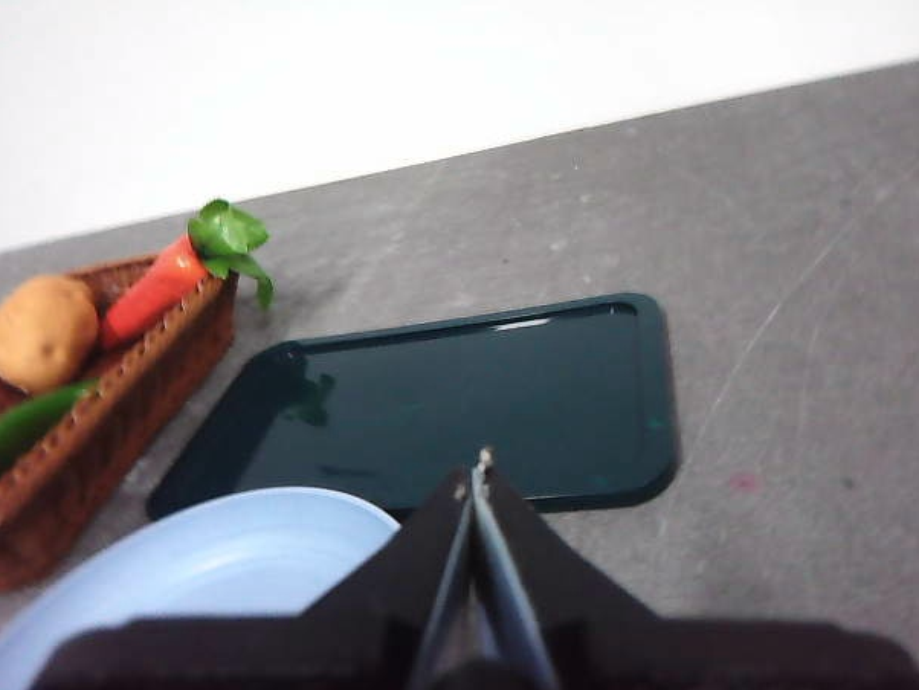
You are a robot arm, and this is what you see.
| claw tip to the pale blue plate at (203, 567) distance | 23.4 cm |
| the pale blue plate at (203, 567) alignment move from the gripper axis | left 12.2 cm, down 13.1 cm |
